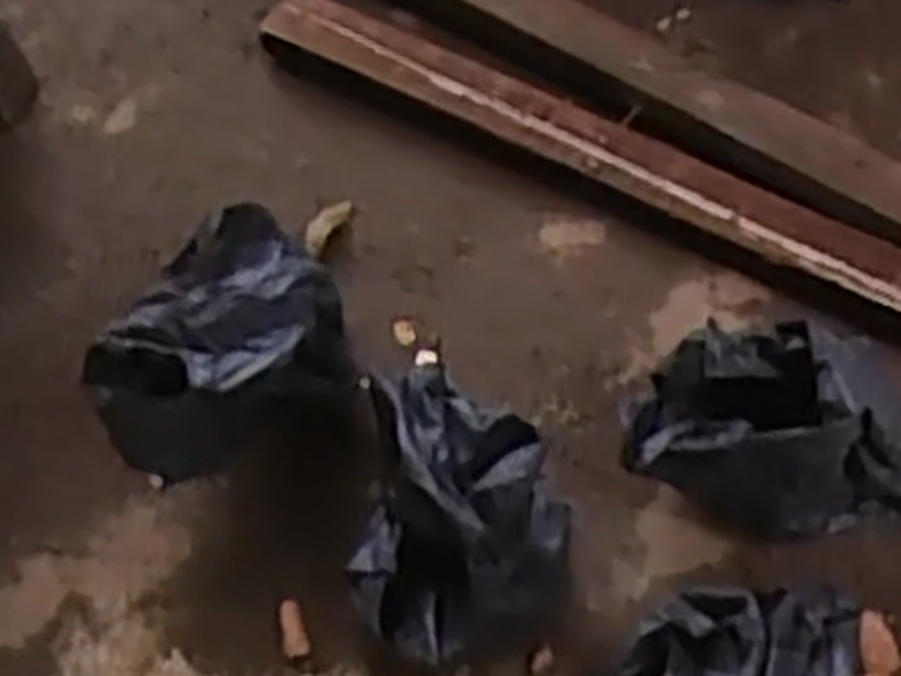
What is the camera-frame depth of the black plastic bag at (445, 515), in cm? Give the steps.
Edge pixels: (439, 363), (439, 669)
Real size across the line of sight: about 21.6 cm
Size in pixels = 669 - 363 = 306 px
Focal length: about 1430 px
Depth = focal length * real size / size in pixels = 1430 * 21.6 / 306 = 100.9 cm
